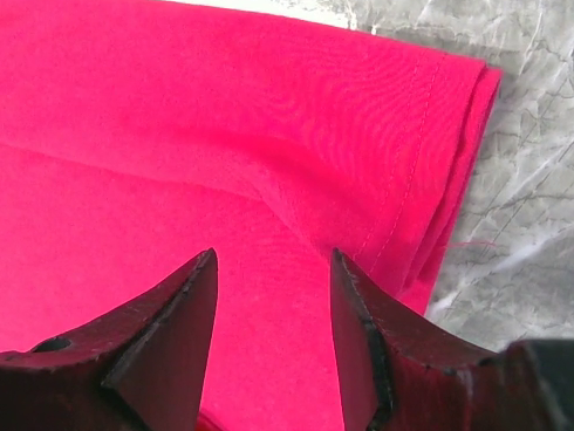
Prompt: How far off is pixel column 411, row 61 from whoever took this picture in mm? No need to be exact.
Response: 156 mm.

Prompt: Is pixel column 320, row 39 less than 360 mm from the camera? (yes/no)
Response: yes

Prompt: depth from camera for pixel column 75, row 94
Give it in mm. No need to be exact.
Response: Around 219 mm.

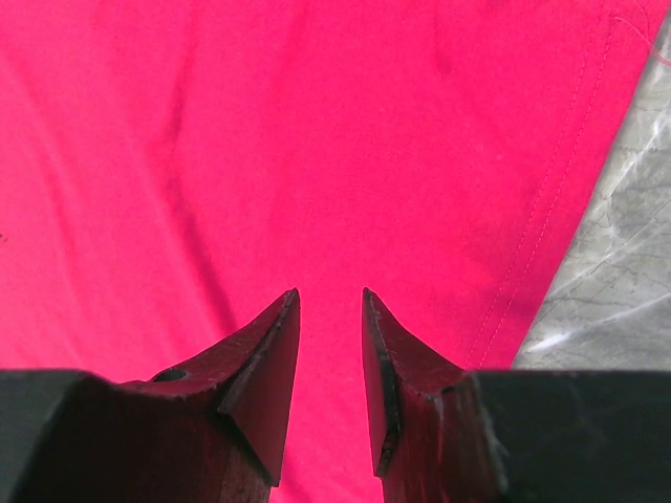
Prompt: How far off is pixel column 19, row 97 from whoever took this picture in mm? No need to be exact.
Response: 278 mm.

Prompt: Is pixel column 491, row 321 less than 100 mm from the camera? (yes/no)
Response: no

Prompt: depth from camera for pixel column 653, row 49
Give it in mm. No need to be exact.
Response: Around 155 mm.

